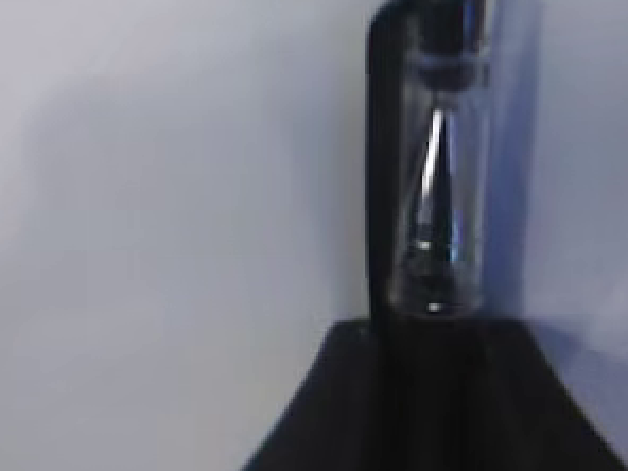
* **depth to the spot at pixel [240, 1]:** 11.0cm.
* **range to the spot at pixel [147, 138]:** 11.7cm.
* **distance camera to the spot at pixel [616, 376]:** 11.8cm.
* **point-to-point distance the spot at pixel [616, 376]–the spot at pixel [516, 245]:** 2.0cm.
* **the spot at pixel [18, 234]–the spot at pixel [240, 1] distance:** 3.8cm.
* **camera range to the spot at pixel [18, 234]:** 12.4cm.
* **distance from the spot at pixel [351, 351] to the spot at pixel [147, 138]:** 3.3cm.
